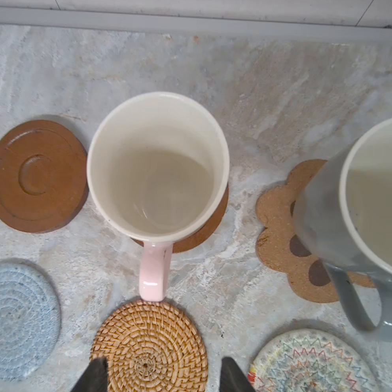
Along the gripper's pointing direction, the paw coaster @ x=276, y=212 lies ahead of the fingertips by 16 centimetres.
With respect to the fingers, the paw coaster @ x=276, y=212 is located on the right.
